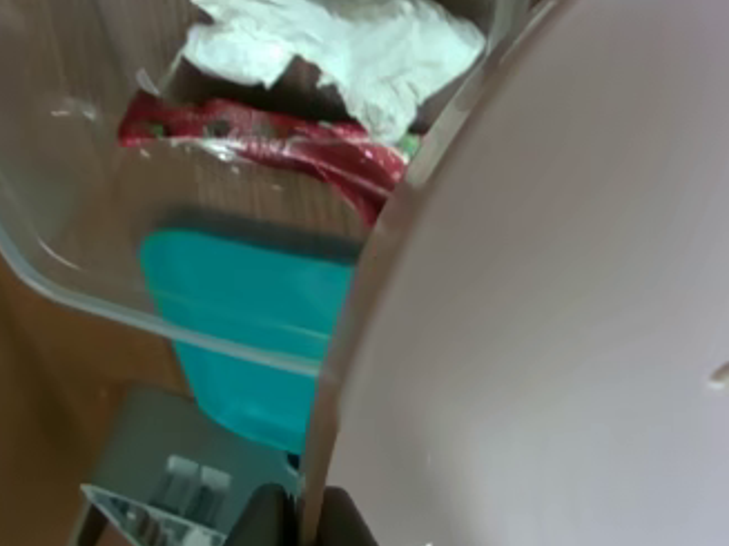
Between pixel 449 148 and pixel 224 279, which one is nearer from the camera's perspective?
pixel 449 148

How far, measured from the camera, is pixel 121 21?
29.8 centimetres

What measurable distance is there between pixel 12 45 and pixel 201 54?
11.3 centimetres

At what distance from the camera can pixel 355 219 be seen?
1.212 feet

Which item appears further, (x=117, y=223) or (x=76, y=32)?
(x=117, y=223)

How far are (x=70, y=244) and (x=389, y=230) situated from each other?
0.868 ft

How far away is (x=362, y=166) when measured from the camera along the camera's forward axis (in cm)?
30.8

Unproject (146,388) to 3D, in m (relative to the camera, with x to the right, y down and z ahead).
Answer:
(-0.204, 0.108, 0.662)

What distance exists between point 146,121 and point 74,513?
31.11 inches

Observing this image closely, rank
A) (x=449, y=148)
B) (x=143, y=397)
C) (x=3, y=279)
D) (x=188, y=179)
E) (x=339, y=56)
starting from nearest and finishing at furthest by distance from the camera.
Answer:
(x=449, y=148), (x=339, y=56), (x=188, y=179), (x=3, y=279), (x=143, y=397)

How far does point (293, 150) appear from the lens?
0.294 meters

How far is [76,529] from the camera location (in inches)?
36.80

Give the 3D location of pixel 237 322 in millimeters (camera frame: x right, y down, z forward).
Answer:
(-87, 33, 488)

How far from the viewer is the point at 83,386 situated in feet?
2.392

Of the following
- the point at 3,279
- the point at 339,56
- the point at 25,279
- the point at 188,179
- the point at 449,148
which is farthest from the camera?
the point at 3,279

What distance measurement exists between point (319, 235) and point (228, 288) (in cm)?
9.5

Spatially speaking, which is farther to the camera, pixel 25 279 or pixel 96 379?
pixel 96 379

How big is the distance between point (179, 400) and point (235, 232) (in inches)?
11.97

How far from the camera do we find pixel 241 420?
0.629m

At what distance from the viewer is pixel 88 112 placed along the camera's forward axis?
0.355 metres

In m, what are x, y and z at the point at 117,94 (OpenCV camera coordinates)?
(-0.119, -0.086, 0.338)

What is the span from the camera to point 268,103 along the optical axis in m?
0.310

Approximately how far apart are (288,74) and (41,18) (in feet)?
0.387
